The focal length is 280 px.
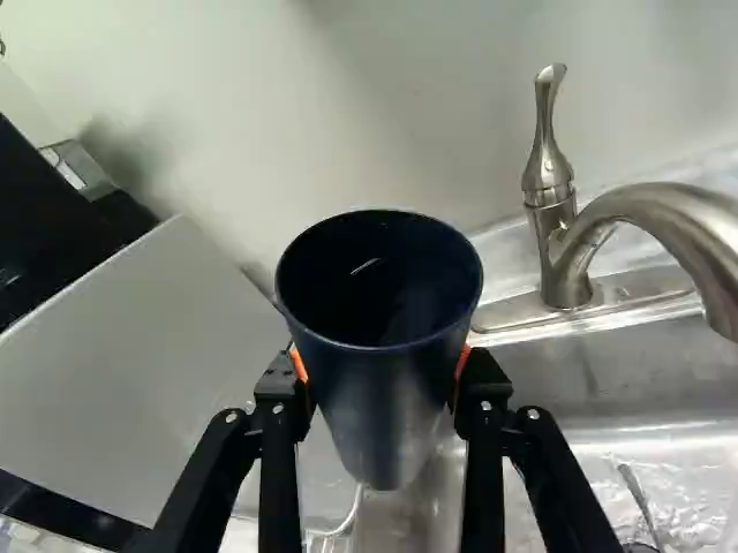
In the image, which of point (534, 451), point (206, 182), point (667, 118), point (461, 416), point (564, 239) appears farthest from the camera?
point (206, 182)

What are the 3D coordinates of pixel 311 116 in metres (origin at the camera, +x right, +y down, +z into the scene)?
(-0.093, -0.235, 0.379)

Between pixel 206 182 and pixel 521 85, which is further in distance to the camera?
pixel 206 182

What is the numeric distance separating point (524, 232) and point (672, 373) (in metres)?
0.25

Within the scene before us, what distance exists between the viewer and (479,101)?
336mm

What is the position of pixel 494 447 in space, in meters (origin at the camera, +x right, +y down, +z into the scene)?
(0.044, 0.062, 0.106)

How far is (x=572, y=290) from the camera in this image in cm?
32.7

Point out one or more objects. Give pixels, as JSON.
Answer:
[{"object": "dark blue cup", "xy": [385, 346]}]

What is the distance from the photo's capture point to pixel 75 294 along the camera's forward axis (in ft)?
0.97

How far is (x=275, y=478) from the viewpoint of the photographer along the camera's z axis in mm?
95

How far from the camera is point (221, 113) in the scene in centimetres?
39.7

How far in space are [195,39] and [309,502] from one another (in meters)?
0.59

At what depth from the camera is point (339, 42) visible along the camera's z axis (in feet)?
1.06

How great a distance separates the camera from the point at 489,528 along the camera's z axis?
81 millimetres

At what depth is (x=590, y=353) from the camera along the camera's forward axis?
34.7 centimetres

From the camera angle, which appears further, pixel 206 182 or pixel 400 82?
pixel 206 182

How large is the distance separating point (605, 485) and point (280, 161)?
65.7cm

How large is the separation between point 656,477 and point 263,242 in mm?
701
